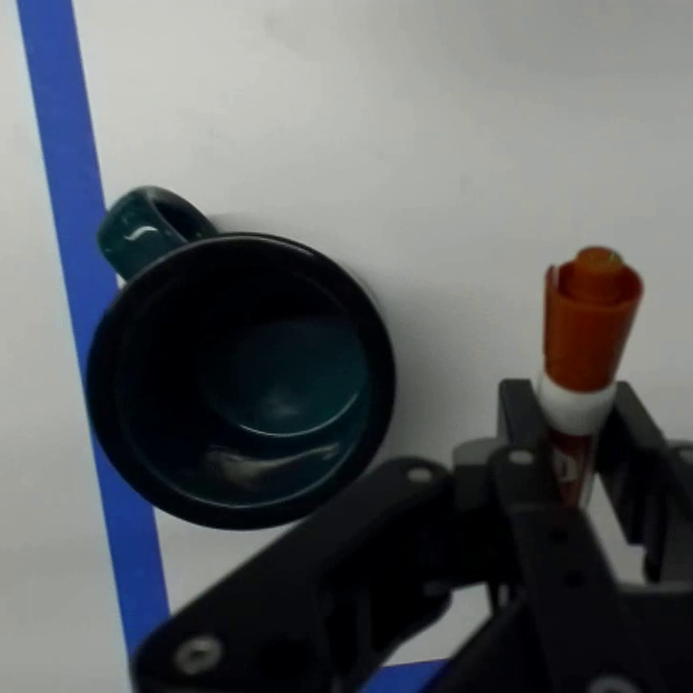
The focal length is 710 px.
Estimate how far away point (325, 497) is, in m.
0.25
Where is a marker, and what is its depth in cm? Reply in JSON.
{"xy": [594, 287], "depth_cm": 13.8}
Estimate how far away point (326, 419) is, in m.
0.32
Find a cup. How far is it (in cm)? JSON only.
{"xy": [243, 359], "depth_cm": 32.0}
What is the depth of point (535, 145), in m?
0.33
